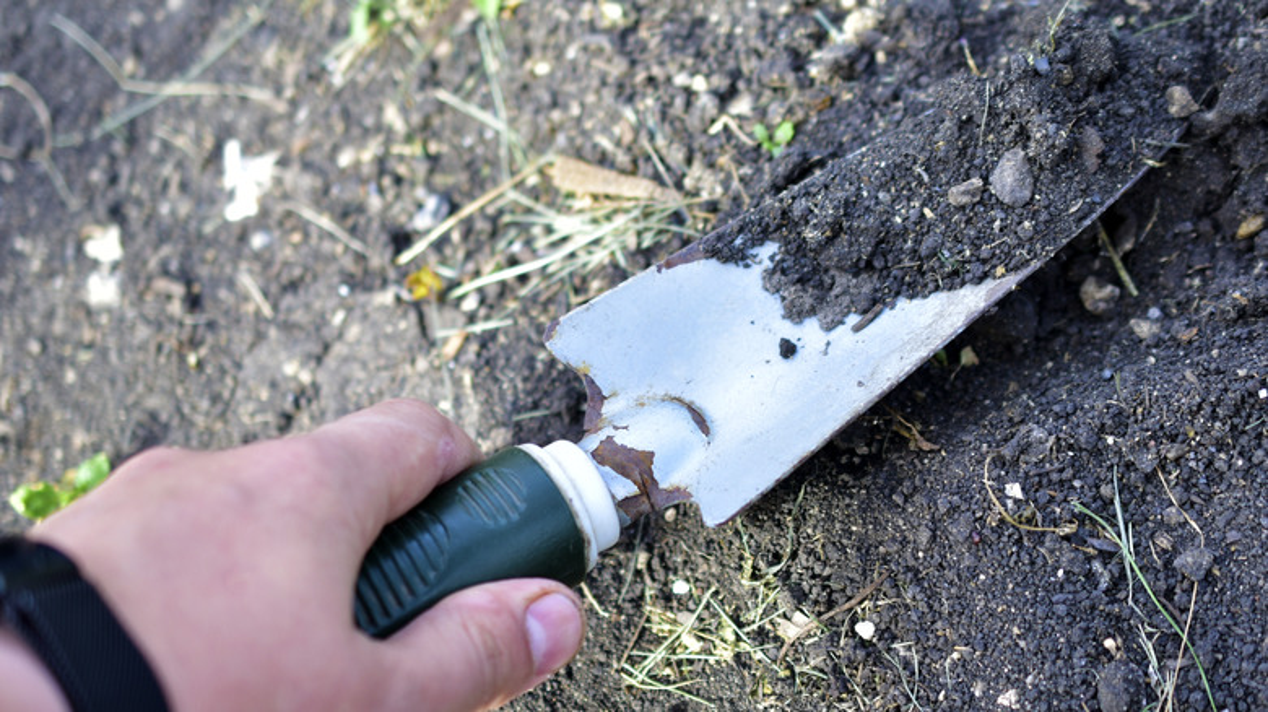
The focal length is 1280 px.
Let me check the distance from the surface at (156,376) to the twig at (158,85). Roughly is fine. Reply in plain English.
Straight-line distance, the surface at (156,376) to the twig at (158,85): 13cm.
Estimate how far from the lens the ribbed rubber grip at (470,542) is. Roughly is fine. Reply in plain English.
The picture puts the ribbed rubber grip at (470,542) at a depth of 30cm.
Estimate how far the ribbed rubber grip at (470,542) lies from the garden trowel at (657,425) in the physical scene. Roughly is fine. Reply in plain English.
The distance separating the garden trowel at (657,425) and the ribbed rubber grip at (470,542) is roughly 7cm.
